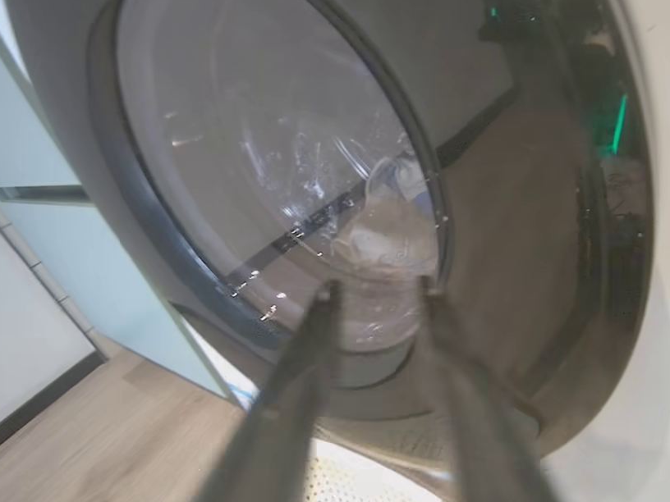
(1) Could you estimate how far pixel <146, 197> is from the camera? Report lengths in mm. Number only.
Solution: 402
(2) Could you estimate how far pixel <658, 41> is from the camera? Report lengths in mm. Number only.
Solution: 112
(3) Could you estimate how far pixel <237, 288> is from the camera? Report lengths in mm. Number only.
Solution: 427
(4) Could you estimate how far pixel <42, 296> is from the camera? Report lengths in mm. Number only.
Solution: 1063
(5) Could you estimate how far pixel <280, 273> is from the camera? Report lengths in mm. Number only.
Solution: 400
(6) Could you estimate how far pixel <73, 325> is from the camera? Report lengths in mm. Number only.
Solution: 1091
